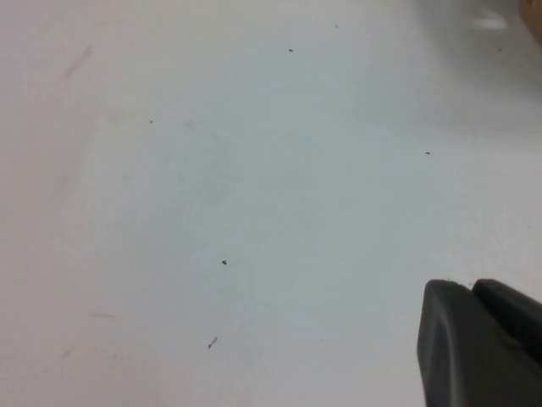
point 61,114 camera distance: 394 millimetres
range to point 356,108: 403 millimetres
point 393,54 camera depth: 470 millimetres
